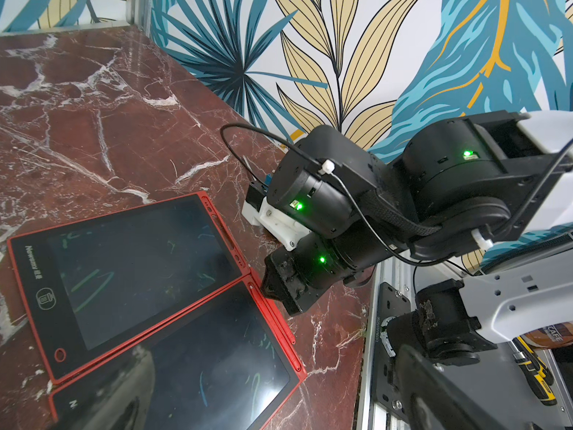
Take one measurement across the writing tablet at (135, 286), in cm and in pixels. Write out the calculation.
Actual size ≈ 14.2 cm
Opposite edges: (110, 214), (151, 330)
Apparent size = √((151 - 110)² + (330 - 214)²) = 123 px
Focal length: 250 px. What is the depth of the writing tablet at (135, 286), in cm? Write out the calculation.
Depth = focal length · actual size / apparent size = 250 · 14.2 / 123 = 28.9 cm
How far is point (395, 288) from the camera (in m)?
0.485
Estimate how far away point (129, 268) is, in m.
0.284
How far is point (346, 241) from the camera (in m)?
0.217
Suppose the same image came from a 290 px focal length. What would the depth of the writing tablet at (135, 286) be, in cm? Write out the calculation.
Depth = focal length · actual size / apparent size = 290 · 14.2 / 123 = 33.5 cm
